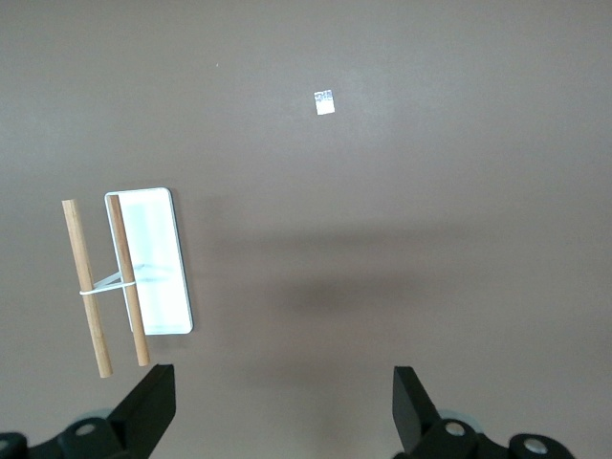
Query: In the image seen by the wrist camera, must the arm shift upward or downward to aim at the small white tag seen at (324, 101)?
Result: up
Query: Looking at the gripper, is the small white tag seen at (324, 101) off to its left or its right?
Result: right
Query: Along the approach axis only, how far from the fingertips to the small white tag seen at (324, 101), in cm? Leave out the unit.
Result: 37.3
